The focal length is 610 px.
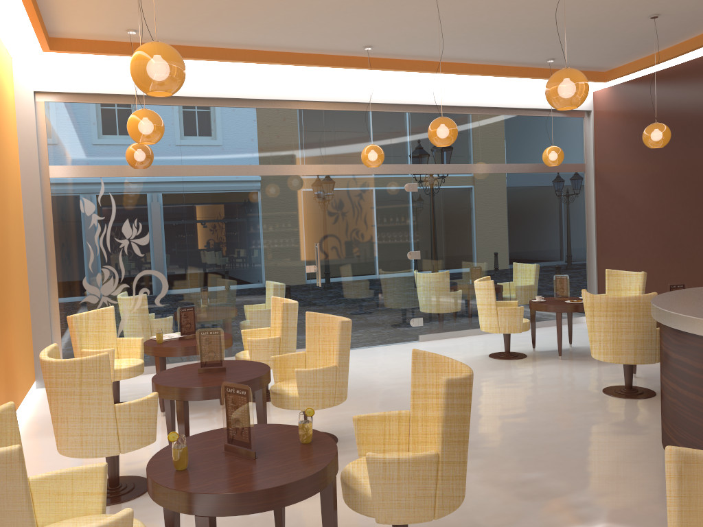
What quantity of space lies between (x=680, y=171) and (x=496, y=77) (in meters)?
2.90

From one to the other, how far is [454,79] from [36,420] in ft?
23.0

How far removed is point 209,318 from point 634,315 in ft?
16.6

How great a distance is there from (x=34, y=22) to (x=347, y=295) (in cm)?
496

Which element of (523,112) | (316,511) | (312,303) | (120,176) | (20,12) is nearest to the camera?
(316,511)

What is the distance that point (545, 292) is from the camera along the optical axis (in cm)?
988

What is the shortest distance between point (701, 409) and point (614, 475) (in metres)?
0.76

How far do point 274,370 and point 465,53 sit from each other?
5.28 meters

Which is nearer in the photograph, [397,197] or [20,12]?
[20,12]

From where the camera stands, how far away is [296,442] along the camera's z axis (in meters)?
2.95

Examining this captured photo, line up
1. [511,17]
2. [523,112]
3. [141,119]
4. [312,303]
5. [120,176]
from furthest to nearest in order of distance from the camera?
[523,112], [312,303], [120,176], [511,17], [141,119]

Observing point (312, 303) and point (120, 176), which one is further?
point (312, 303)

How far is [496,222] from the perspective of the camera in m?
9.51

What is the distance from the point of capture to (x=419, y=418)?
3.35 meters

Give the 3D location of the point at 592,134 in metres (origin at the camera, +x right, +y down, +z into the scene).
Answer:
(3.96, -2.13, 10.02)

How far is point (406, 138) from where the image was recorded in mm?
8918

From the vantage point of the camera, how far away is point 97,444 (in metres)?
3.79

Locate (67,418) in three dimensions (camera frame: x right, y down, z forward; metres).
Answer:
(-1.77, 0.97, 3.79)

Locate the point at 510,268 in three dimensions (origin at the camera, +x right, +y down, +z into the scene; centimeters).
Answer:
(251, 8, 963)

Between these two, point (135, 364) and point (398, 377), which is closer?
point (135, 364)

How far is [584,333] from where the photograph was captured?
915 centimetres

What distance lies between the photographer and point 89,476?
2.77m

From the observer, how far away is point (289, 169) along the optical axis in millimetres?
8305
